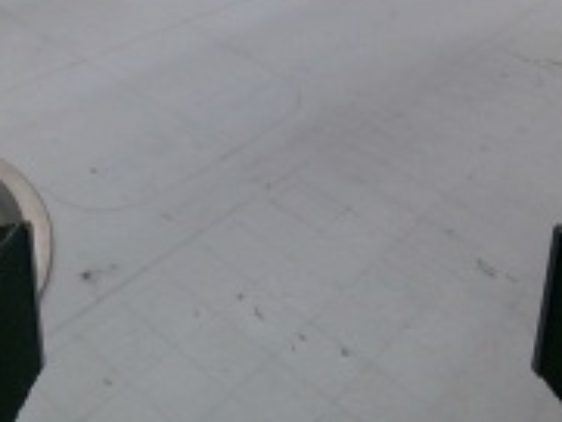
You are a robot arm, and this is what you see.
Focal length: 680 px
[INFO] larger camera distance the spot at (13, 330) or the spot at (156, 293): the spot at (156, 293)
[INFO] farther from viewpoint the spot at (218, 85) vs the spot at (516, 367): the spot at (218, 85)
[INFO] est. distance the spot at (457, 296) to the spot at (156, 293): 0.108 m
[INFO] the spot at (457, 296) camera depth: 0.248 m
[INFO] camera range to the spot at (209, 234): 0.252 m
